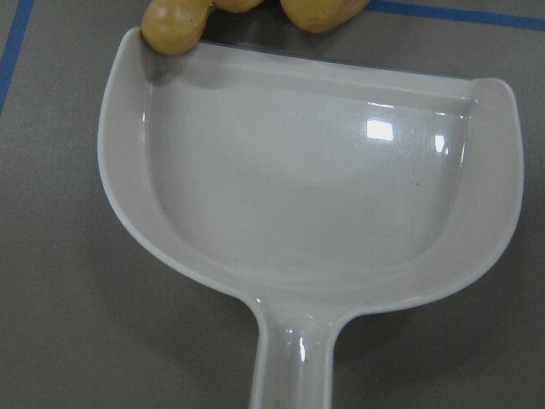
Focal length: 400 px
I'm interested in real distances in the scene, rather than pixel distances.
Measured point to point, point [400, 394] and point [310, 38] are 0.232 metres apart.
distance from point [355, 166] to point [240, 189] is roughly 0.074 metres
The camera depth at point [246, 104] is 0.258 metres.
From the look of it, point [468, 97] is 0.264 metres from the camera.
